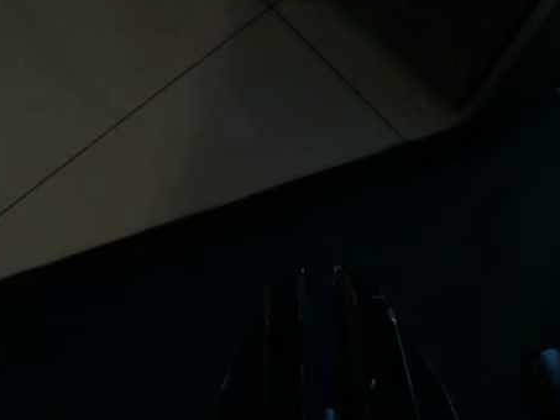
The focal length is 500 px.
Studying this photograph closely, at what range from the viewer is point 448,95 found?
2.521ft

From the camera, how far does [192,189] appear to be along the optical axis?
0.79 meters

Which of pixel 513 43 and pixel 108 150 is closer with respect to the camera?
pixel 513 43

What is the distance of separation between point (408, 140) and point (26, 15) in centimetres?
68.7

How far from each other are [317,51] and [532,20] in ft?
1.23

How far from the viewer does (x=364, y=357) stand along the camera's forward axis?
7.4 centimetres

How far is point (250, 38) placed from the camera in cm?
83.4

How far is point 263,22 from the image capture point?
837 millimetres

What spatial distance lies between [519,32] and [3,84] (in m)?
0.79

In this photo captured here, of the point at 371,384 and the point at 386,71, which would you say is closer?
the point at 371,384

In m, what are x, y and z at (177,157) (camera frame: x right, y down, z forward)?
(-0.164, -0.084, 0.800)

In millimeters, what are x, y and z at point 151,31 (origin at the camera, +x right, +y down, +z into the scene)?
(-217, -302, 847)

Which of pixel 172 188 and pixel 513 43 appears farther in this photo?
pixel 172 188

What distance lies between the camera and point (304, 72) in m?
0.81

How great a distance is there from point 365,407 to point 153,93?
2.682 feet

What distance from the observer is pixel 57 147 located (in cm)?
81.3

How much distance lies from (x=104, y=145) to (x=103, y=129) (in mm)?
28

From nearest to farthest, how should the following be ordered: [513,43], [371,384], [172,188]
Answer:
[371,384] < [513,43] < [172,188]

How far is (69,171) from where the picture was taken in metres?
0.80

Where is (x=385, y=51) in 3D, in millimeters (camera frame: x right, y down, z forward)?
(173, -259, 813)

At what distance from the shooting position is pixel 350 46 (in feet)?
2.69

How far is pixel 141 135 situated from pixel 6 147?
8.96 inches

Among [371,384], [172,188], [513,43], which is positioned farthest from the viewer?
[172,188]
